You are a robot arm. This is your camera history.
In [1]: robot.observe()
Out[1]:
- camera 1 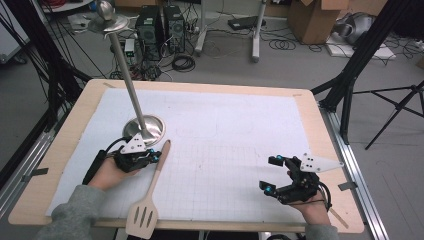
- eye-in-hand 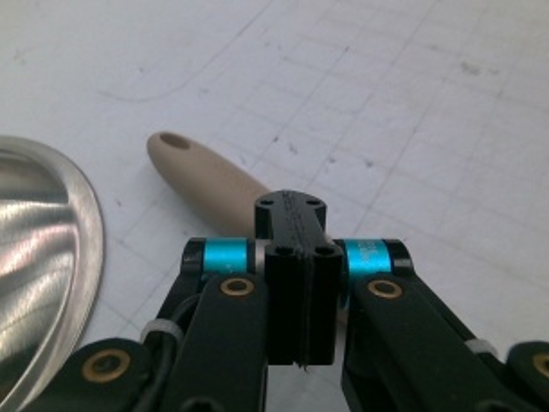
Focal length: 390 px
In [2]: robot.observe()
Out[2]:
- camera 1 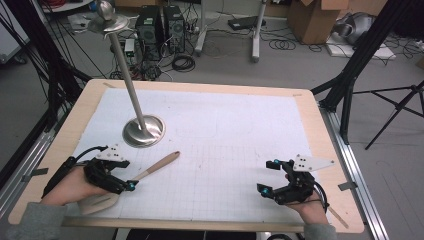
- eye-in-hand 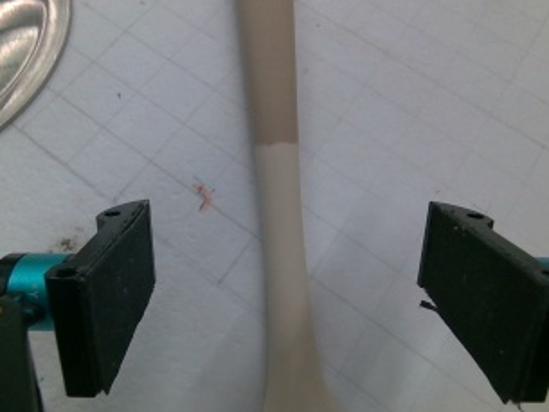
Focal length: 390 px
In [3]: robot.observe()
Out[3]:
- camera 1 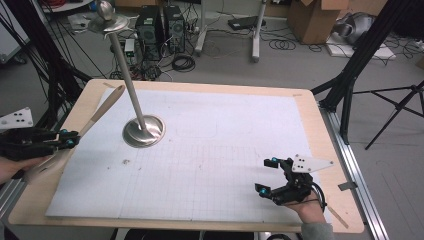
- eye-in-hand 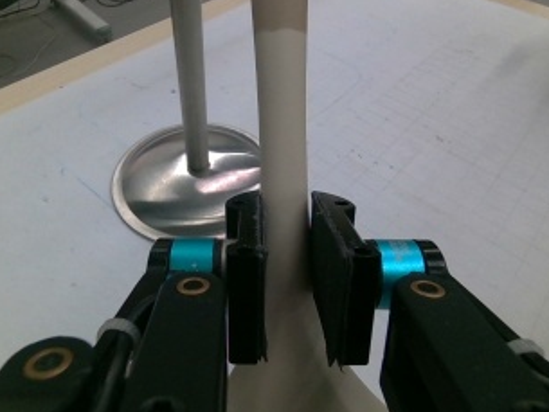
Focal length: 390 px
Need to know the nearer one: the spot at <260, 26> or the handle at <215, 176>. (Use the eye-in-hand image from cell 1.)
the handle at <215, 176>
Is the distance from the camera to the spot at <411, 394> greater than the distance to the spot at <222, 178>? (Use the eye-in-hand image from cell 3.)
no
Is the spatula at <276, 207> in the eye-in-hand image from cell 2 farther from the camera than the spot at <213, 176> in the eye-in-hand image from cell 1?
yes
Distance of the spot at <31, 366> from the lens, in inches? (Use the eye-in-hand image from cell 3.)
about 2.0 inches
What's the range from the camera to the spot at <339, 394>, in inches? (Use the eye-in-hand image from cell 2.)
about 4.9 inches
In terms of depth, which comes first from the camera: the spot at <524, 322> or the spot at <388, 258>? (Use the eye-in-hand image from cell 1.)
the spot at <388, 258>
